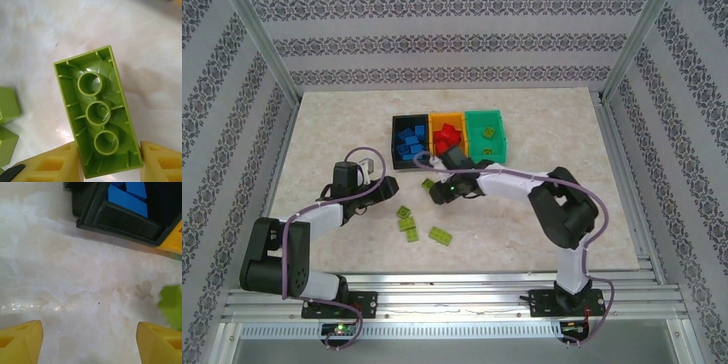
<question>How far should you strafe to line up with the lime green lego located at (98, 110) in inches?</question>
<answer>0.3 to the left</answer>
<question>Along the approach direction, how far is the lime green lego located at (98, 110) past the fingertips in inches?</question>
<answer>0.3</answer>
